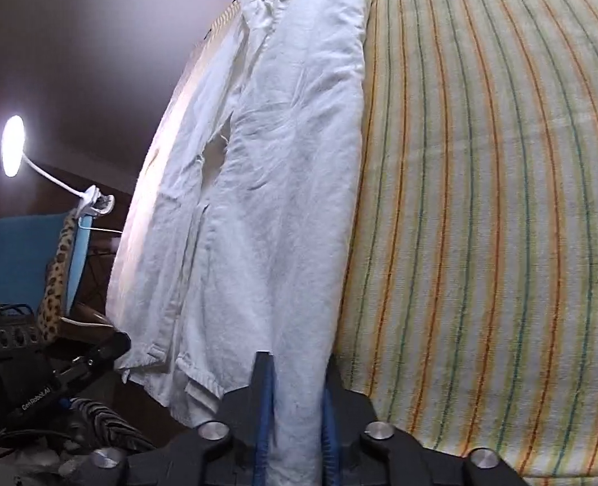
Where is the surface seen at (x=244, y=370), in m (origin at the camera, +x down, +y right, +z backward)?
(0.050, -0.021, -0.128)

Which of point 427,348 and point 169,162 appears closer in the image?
point 427,348

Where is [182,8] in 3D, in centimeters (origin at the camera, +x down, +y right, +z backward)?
(-52.7, -24.9, -60.6)

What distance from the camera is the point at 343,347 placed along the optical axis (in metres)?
0.120

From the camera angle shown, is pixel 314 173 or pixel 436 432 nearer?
pixel 436 432

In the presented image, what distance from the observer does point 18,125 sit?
41.8cm

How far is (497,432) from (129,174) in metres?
1.893

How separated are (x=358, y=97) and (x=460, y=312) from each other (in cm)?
9.3

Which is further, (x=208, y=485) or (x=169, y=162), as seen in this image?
(x=169, y=162)

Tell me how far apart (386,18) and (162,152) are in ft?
1.148

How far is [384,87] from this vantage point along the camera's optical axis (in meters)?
0.143

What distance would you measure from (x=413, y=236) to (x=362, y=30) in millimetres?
114

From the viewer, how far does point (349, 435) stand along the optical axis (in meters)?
0.076

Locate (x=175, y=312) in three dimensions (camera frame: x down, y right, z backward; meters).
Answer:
(0.044, -0.081, -0.212)

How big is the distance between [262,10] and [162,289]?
248 mm

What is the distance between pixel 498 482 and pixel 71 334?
906 millimetres

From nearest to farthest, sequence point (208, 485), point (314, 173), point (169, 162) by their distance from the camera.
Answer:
point (208, 485) < point (314, 173) < point (169, 162)

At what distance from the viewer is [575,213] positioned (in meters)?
0.071

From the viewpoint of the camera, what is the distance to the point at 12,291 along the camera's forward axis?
31.22 inches

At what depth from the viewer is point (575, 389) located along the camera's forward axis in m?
0.060

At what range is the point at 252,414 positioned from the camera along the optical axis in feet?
0.273

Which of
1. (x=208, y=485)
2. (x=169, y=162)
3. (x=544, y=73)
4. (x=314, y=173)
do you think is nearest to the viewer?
(x=208, y=485)

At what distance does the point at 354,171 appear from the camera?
4.86 inches
